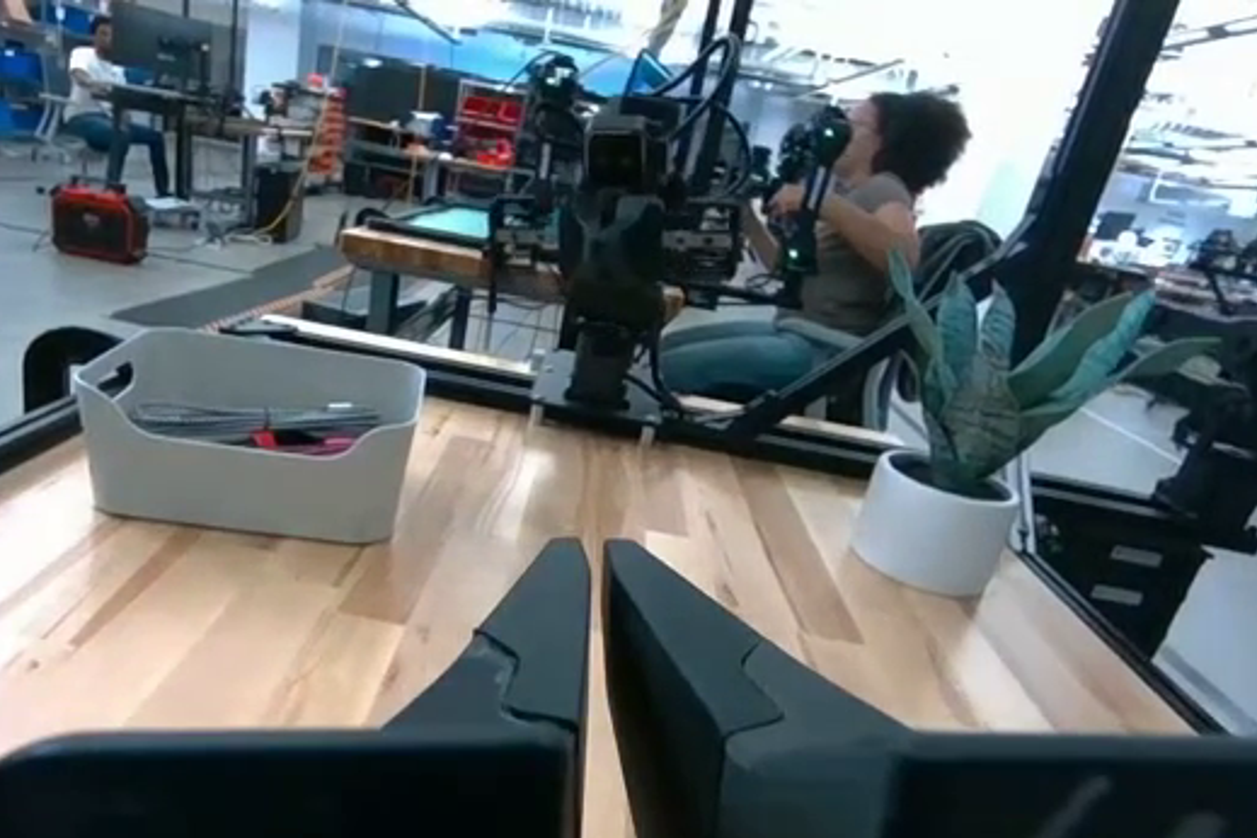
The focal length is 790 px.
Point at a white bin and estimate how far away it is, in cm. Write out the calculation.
Position in the image: (165, 480)
Endpoints: (81, 413), (407, 455)
Size in pixels = √((407 - 81)² + (455 - 413)²) = 329 px
Physical size ≈ 18.4 cm
Depth = focal length × physical size / size in pixels = 790 × 18.4 / 329 = 44.2 cm
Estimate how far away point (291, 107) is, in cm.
490.8
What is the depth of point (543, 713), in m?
0.06
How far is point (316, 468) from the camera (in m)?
0.45
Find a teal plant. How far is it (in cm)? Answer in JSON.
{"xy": [996, 403], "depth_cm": 51.2}
